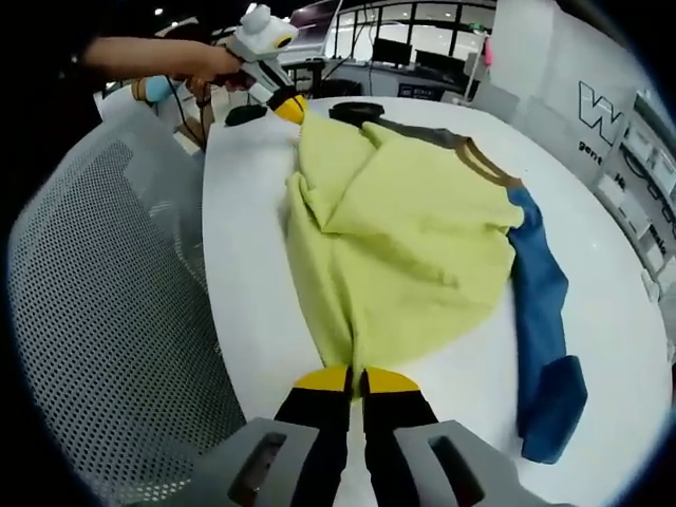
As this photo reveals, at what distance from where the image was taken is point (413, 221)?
19.0cm

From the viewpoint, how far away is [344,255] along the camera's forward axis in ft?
0.535

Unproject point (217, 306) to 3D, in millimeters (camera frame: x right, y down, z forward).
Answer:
(-98, 31, 142)

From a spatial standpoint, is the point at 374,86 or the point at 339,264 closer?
the point at 339,264

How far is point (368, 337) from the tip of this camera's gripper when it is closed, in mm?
11

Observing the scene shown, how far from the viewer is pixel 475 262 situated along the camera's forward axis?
0.563 feet

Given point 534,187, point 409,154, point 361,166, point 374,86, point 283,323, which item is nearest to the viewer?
point 283,323

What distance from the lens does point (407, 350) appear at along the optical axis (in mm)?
131

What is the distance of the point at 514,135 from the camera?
0.581 m

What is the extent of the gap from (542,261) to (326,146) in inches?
11.61

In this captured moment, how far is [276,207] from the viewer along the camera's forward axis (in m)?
0.207

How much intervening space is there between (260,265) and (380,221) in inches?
4.05

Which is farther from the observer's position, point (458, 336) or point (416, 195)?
point (416, 195)

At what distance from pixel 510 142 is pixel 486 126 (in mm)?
105

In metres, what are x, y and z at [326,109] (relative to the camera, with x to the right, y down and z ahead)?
(-0.054, -0.357, 0.423)

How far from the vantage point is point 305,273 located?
15.5 centimetres

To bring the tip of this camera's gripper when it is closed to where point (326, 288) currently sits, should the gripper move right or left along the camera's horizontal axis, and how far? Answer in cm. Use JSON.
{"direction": "left", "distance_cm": 2.6}

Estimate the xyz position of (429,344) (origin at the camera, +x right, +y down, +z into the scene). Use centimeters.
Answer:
(5.2, 5.3, 13.5)

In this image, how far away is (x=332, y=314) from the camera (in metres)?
0.134

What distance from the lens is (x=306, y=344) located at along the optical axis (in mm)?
134

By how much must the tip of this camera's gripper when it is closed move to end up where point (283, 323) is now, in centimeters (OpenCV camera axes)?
(-5.6, -1.6, 1.3)

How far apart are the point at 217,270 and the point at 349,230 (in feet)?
0.371

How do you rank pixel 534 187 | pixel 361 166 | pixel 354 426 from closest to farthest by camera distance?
1. pixel 354 426
2. pixel 361 166
3. pixel 534 187

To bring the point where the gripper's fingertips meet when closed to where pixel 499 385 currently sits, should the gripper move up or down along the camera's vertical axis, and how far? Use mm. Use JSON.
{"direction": "down", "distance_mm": 33}

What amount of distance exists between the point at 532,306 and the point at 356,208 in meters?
0.180

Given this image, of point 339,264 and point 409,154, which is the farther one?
point 409,154
